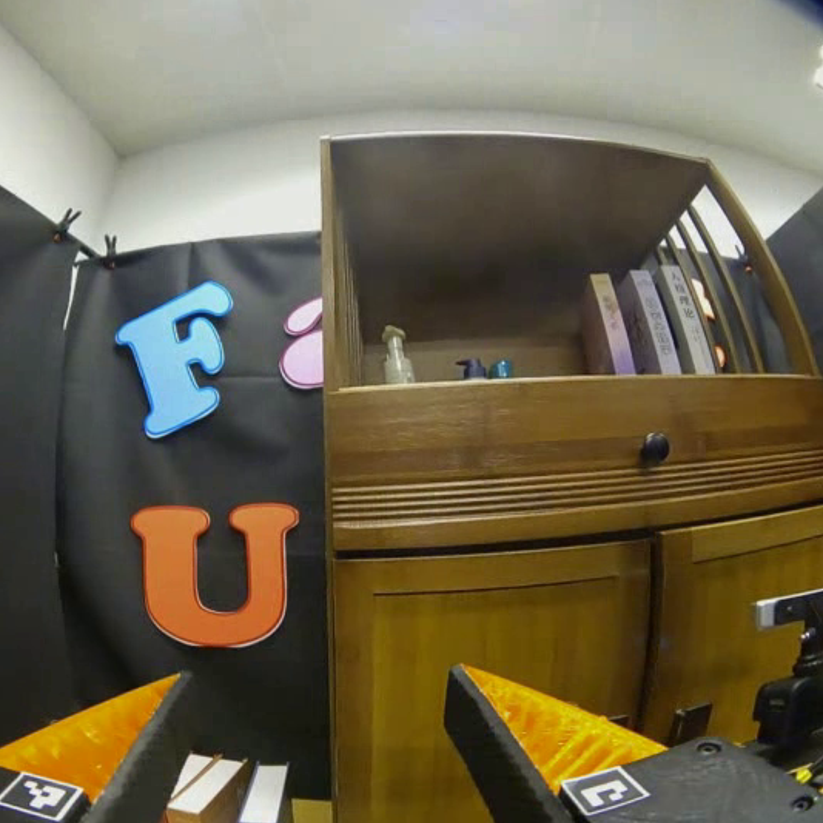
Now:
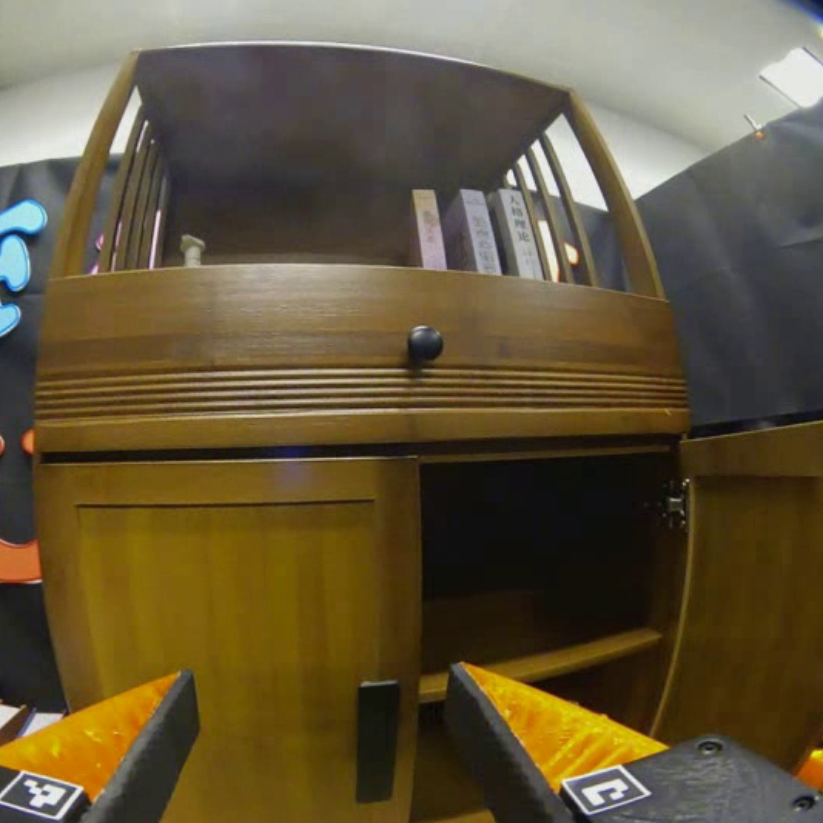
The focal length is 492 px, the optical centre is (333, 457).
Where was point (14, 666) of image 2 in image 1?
[221, 722]
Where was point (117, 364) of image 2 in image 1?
[406, 472]
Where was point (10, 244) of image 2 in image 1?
[198, 326]
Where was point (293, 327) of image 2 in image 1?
[551, 436]
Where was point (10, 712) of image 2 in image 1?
[233, 767]
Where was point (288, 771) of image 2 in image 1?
hidden
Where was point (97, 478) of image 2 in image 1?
[394, 571]
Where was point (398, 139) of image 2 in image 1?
[564, 222]
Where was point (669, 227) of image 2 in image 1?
[798, 271]
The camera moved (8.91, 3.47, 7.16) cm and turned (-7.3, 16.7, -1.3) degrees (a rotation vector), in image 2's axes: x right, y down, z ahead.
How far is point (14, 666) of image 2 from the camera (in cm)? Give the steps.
Same point in image 1: (221, 722)
Lens distortion: too large to triangulate
Estimated depth: about 62.6 cm
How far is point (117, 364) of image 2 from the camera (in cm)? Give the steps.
Same point in image 1: (406, 472)
Lens distortion: too large to triangulate
Estimated depth: about 29.8 cm
